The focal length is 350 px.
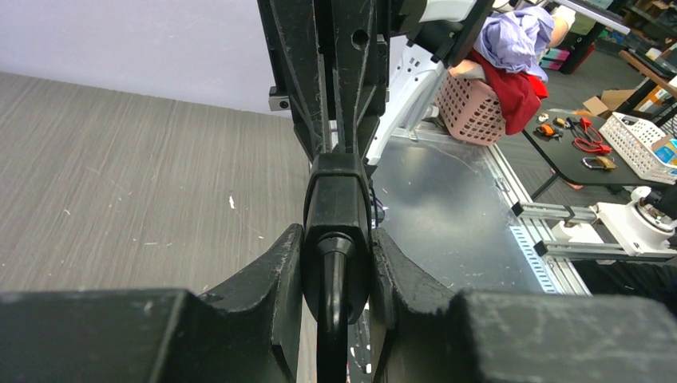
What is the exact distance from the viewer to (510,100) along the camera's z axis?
82.7cm

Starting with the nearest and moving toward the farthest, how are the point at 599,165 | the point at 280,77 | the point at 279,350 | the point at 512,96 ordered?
1. the point at 279,350
2. the point at 280,77
3. the point at 512,96
4. the point at 599,165

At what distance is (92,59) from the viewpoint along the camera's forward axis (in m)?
0.706

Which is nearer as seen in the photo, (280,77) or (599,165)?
(280,77)

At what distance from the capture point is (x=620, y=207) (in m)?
0.881

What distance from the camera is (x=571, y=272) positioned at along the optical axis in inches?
29.87

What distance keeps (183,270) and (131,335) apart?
547mm

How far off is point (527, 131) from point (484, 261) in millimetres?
698

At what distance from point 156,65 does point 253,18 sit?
238mm

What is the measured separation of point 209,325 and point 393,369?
0.134 ft

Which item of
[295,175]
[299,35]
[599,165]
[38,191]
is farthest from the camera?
[599,165]

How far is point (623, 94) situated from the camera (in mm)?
3371

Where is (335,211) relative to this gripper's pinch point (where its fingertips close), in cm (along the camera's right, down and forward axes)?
(0.2, -1.2, -2.8)

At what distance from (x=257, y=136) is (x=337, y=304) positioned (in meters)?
0.711

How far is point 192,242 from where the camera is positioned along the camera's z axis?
0.558m

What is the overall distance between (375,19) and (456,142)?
2.867 ft

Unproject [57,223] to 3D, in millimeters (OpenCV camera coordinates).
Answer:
(-423, 44, 515)

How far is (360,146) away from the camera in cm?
20.0

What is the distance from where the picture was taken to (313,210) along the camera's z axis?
0.404ft

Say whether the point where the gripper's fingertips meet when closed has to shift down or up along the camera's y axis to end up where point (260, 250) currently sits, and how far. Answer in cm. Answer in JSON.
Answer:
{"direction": "down", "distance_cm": 7.8}

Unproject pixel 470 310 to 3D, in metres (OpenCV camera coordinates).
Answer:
(0.014, 0.012, 0.036)

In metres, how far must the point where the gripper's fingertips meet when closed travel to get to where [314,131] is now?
0.053

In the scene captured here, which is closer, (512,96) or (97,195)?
(97,195)

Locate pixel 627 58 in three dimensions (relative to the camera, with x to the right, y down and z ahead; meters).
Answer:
(2.075, -0.968, 2.446)

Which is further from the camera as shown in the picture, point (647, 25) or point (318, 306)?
point (647, 25)

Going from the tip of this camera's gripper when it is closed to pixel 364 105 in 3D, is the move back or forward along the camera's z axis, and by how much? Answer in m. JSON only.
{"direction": "forward", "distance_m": 0.042}

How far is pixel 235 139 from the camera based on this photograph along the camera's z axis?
74.5cm
